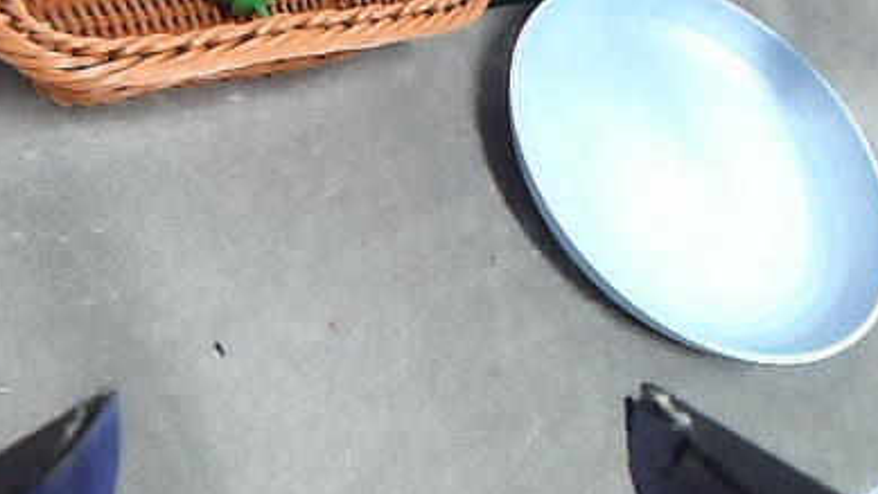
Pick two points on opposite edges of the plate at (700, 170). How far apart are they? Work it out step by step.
Actual size ≈ 19.9 cm
Opposite edges: (537, 8), (863, 333)
Size in pixels = √((863 − 537)² + (333 − 8)²) = 460 px
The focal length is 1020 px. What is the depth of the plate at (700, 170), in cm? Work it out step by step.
Depth = focal length × actual size / size in pixels = 1020 × 19.9 / 460 = 44.1 cm
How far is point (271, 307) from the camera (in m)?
0.364
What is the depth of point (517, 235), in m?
0.422
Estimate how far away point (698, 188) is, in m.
0.475
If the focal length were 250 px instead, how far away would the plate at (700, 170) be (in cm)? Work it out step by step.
Depth = focal length × actual size / size in pixels = 250 × 19.9 / 460 = 10.8 cm
